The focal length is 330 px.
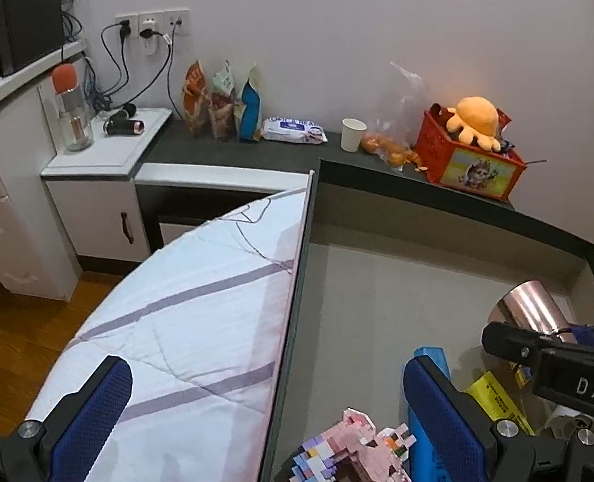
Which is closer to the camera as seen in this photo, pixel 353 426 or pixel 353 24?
pixel 353 426

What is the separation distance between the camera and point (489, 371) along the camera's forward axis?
16.8 centimetres

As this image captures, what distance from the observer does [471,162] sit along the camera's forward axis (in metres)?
0.88

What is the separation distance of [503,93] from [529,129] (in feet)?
0.67

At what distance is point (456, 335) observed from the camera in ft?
0.65

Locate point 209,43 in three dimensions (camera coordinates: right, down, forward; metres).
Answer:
(-0.249, -0.611, 0.855)

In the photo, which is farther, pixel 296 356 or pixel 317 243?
pixel 317 243

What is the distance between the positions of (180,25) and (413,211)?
95.8cm

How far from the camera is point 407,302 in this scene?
212 mm

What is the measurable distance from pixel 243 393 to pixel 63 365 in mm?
110

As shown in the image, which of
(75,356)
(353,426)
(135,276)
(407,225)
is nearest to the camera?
(353,426)

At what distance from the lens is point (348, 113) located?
1.02 metres

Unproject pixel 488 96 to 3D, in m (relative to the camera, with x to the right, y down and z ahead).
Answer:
(0.676, -0.508, 0.932)

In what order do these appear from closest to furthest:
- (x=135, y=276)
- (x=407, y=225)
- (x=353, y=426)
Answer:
(x=353, y=426)
(x=135, y=276)
(x=407, y=225)

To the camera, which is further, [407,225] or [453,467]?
[407,225]

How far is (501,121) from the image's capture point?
3.134 feet

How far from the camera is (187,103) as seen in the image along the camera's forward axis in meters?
0.90

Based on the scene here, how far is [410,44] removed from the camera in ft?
2.77

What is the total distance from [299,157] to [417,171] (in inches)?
14.90

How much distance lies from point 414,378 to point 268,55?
39.71 inches

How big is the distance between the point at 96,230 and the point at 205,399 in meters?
0.93

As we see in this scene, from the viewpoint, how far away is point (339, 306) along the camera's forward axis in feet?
0.66

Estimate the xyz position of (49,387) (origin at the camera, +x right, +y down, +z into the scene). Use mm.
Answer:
(-142, 83, 137)
